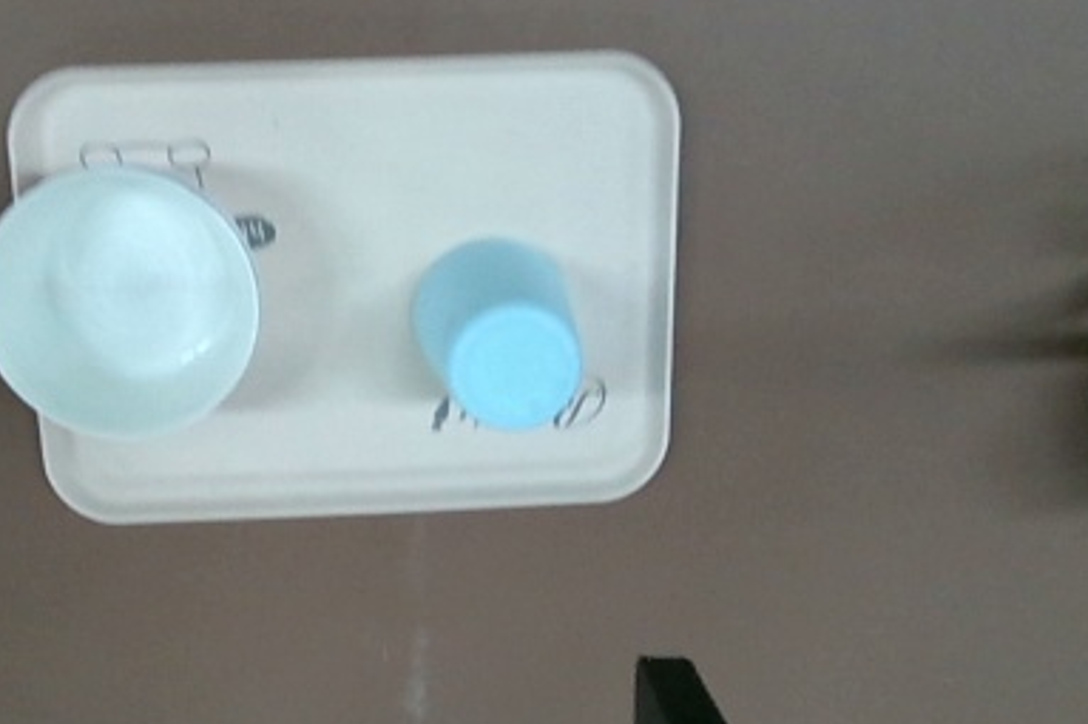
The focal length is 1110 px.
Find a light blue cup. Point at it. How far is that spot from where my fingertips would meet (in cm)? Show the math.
Where the fingertips would meet: pixel (314, 681), depth ≈ 16.4 cm
Light blue cup: pixel (492, 308), depth ≈ 44.7 cm
Ahead = object depth − fingertip depth = 44.7 − 16.4 = 28.3 cm
Right of the fingertips ≈ 5.4 cm
Down from the fingertips ≈ -4.5 cm
Straight-line distance = √(ahead² + right² + down²) = √(28.3² + 5.4² + (-4.5)²) = 29.2 cm
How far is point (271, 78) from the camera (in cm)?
50.3
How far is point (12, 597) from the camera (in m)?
0.56
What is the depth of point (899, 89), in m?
0.52
